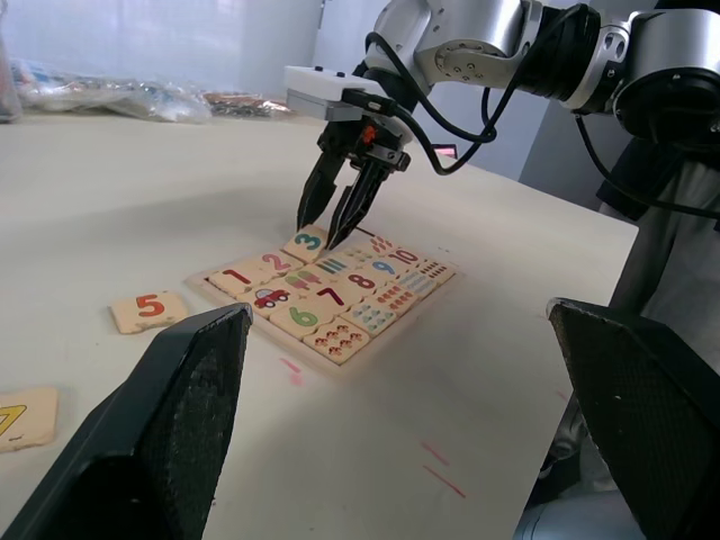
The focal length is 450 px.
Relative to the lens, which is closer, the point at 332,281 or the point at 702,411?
the point at 702,411

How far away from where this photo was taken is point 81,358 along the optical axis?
21.1 centimetres

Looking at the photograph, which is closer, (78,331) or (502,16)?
(78,331)

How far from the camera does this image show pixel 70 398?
19.1 centimetres

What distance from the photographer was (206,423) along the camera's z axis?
73 mm

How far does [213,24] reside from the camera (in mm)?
915

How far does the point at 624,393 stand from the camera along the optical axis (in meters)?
0.07

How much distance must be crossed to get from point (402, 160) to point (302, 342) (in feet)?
0.55

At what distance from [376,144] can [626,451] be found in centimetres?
28.8

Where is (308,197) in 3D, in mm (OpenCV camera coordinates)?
(-41, -60, 364)

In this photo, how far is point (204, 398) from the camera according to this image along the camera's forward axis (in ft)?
0.24

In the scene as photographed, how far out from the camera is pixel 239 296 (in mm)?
283

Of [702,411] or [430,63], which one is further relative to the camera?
[430,63]

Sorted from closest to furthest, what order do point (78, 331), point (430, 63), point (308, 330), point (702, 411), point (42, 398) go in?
1. point (702, 411)
2. point (42, 398)
3. point (78, 331)
4. point (308, 330)
5. point (430, 63)

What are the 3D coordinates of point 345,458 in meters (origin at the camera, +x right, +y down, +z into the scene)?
(-0.006, 0.084, 0.198)

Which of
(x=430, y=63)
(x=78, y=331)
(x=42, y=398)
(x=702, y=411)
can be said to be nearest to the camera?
(x=702, y=411)

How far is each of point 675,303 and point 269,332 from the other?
86.2cm

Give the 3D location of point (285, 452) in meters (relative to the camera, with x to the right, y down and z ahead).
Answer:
(-0.032, 0.080, 0.193)

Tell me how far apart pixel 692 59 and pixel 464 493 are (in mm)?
286

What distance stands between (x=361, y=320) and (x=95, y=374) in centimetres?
15.3

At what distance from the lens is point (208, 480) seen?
2.92 inches

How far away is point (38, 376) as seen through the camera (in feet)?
0.65

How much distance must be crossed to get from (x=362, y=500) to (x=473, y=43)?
284mm
